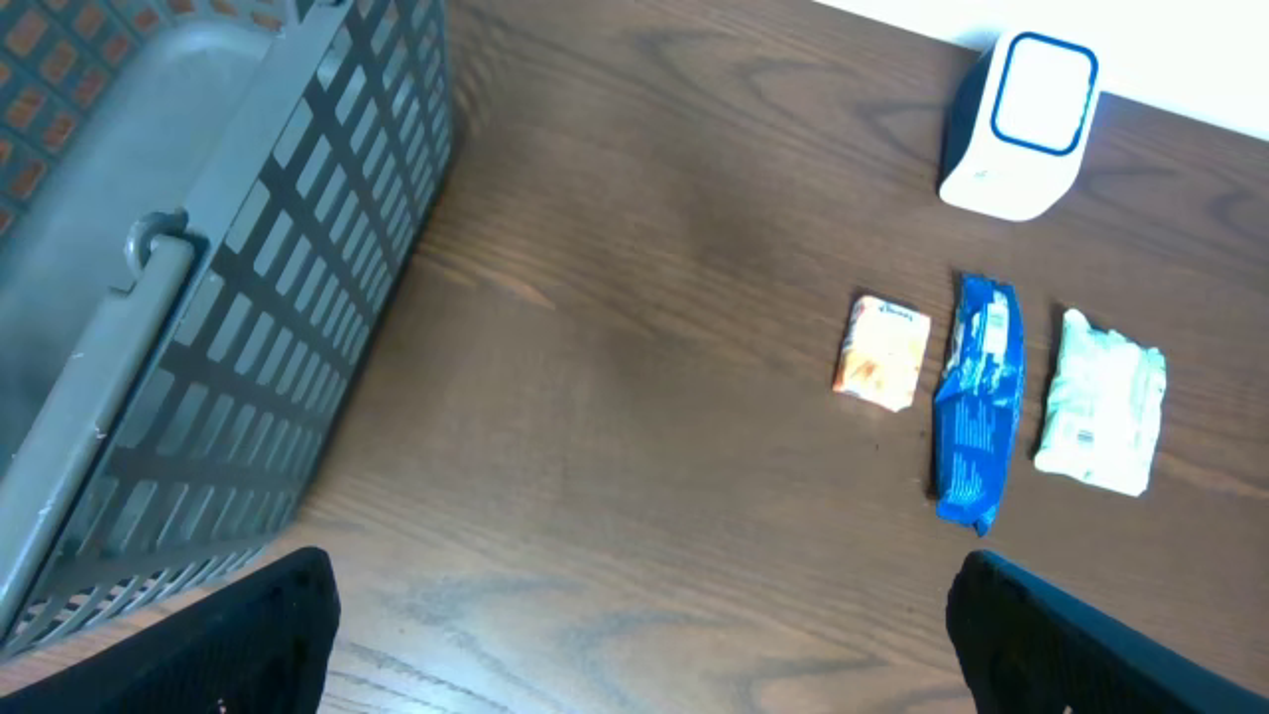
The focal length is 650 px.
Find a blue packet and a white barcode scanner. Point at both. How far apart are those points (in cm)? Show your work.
Blue packet: at (984, 373), depth ~ 47.3 cm
White barcode scanner: at (1020, 118), depth ~ 48.3 cm
Offset across the image ~ 19.6 cm
Depth offset = 48.3 - 47.3 = 1.0 cm
Distance = sqrt(offset across the image**2 + depth offset**2) = sqrt(19.6**2 + 1.0**2) = 19.6 cm
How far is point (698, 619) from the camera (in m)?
0.434
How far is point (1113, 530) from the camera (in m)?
0.480
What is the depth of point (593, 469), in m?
0.452
